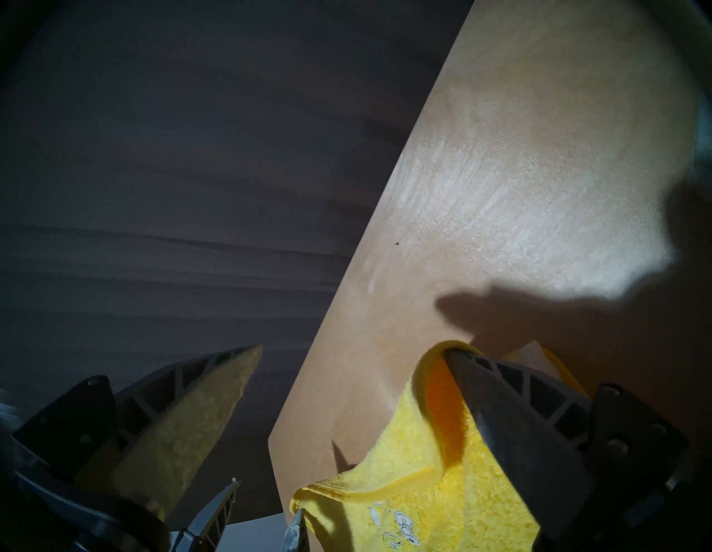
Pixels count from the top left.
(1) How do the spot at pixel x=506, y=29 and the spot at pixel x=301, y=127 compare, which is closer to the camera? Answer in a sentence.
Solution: Depth-wise, of the spot at pixel x=506, y=29 and the spot at pixel x=301, y=127, the nearer is the spot at pixel x=506, y=29.
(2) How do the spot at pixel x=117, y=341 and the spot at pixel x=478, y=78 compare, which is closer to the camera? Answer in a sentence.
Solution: Depth-wise, of the spot at pixel x=117, y=341 and the spot at pixel x=478, y=78, the nearer is the spot at pixel x=478, y=78.
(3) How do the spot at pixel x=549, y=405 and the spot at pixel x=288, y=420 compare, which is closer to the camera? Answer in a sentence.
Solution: Depth-wise, of the spot at pixel x=549, y=405 and the spot at pixel x=288, y=420, the nearer is the spot at pixel x=549, y=405.
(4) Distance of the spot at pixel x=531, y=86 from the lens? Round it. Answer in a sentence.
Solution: The spot at pixel x=531, y=86 appears at a camera distance of 13 centimeters.
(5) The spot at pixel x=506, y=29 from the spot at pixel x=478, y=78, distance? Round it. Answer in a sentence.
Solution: Taking depth into account, the spot at pixel x=506, y=29 and the spot at pixel x=478, y=78 are 4 centimeters apart.
